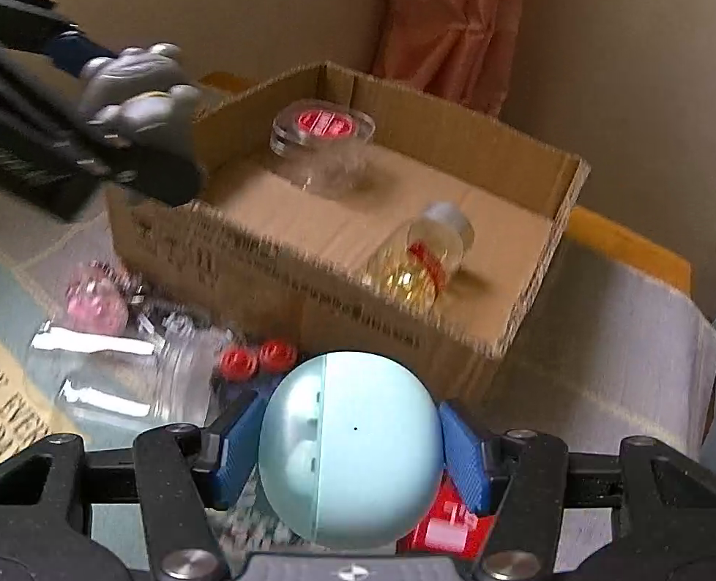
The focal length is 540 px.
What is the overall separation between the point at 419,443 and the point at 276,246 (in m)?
0.163

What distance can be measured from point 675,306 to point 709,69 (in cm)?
80.1

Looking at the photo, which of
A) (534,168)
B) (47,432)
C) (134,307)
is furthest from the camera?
(534,168)

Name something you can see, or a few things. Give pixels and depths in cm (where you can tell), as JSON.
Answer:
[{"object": "pale blue egg-shaped case", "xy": [350, 452], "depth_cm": 11.3}, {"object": "red block", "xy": [448, 522], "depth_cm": 22.4}, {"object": "box", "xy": [342, 282], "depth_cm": 25.4}, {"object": "red-buttoned dark block", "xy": [255, 365], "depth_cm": 27.4}, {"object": "dog", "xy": [137, 92]}, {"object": "small yellow-filled bottle", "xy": [430, 246], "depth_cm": 32.3}]

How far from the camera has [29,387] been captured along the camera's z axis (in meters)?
0.269

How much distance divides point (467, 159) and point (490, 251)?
0.312 feet

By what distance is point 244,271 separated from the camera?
0.280 m

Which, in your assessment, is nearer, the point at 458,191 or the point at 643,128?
the point at 458,191

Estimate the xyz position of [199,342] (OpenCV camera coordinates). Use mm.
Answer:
(-89, 29, 298)

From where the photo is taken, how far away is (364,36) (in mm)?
917

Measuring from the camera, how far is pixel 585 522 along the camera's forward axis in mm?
256

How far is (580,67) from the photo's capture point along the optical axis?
1022mm

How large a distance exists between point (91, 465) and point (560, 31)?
117.7cm

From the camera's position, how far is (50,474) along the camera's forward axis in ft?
0.240

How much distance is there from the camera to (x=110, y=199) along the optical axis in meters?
0.310

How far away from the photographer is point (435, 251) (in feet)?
1.063

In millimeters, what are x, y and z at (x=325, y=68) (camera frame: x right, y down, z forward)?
(-29, -198, 460)

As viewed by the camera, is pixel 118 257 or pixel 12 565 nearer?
pixel 12 565
